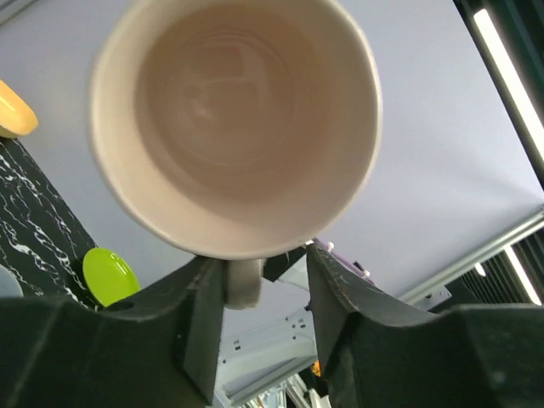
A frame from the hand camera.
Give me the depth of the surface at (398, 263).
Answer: 81cm.
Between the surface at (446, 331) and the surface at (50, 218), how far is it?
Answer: 73cm.
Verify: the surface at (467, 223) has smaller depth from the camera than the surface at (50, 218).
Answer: No.
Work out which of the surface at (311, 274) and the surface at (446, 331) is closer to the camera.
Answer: The surface at (446, 331).
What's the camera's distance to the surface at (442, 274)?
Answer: 81cm.
